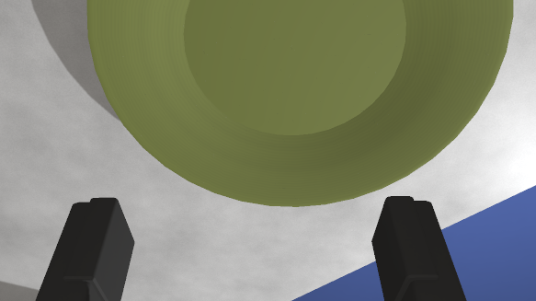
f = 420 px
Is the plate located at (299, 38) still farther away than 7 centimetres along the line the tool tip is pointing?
Yes.

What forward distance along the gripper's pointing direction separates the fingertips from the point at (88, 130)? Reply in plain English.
For the fingertips to be even with the point at (88, 130), the arm must advance 12.7 centimetres.

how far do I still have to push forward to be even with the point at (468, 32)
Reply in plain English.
The remaining forward travel before the fingers are even with the point at (468, 32) is 11.7 centimetres.

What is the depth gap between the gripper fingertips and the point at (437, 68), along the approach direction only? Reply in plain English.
The approach depth from the fingertips to the point at (437, 68) is about 11.9 centimetres.

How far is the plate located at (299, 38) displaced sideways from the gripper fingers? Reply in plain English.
The side offset from the fingertips to the plate located at (299, 38) works out to 2.4 centimetres right.

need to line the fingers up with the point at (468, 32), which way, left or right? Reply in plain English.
To bring the tool in line with the point at (468, 32), nudge it right.

